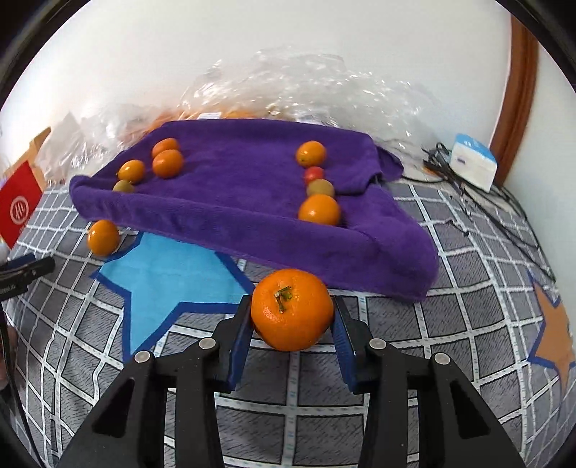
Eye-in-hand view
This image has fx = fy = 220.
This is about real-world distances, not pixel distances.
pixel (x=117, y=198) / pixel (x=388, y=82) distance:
39.9 cm
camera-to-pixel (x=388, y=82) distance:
26.2 cm
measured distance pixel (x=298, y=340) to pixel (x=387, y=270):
7.6 cm
